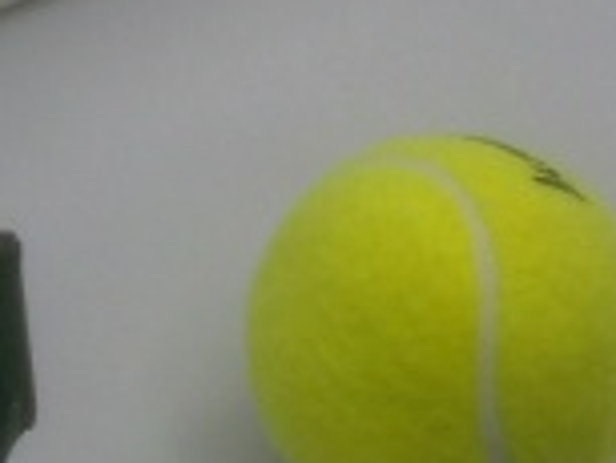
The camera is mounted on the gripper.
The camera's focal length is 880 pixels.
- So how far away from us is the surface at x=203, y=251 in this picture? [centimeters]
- Roughly 20.9 cm from the viewpoint.
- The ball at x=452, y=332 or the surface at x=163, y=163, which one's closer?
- The ball at x=452, y=332, by the look of it.
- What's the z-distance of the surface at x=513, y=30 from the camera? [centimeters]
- It's 26.4 cm away.
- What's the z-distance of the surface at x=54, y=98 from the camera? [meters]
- It's about 0.249 m away.
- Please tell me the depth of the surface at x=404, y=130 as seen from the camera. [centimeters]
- Roughly 23.5 cm from the viewpoint.
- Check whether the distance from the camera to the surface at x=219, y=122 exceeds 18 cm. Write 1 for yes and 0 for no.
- 1
